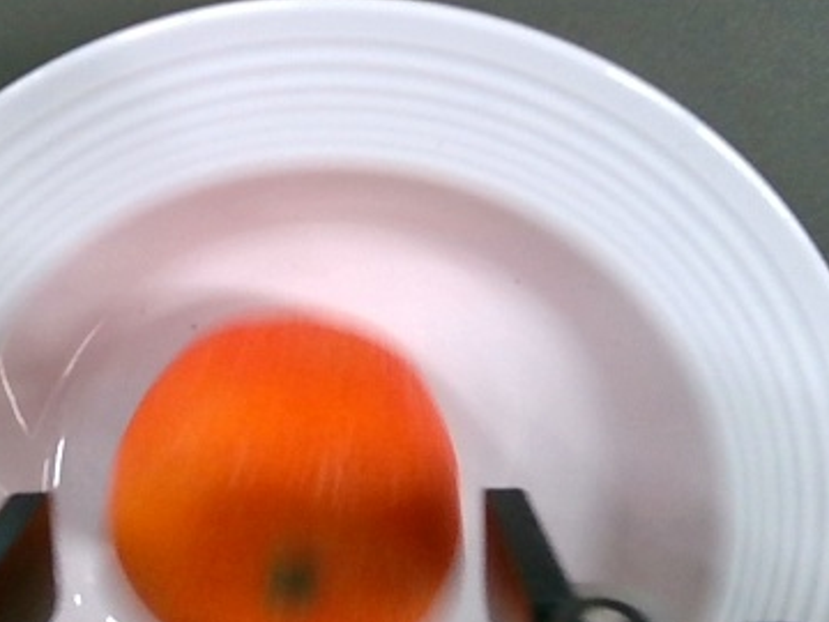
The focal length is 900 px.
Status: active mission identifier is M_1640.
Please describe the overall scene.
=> A round, orange-colored fruit rests in a white dish on a dark grey surface, and the view is somewhat blurred. Dark parts, probably belonging to the gripper, are visible near the bottom of the view on either side of the fruit.
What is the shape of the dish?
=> Round
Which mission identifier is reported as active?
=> The active mission identifier is M_1640.
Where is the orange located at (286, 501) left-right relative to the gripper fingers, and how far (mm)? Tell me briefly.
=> Maybe 4mm right.
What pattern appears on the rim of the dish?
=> Concentric raised ridges
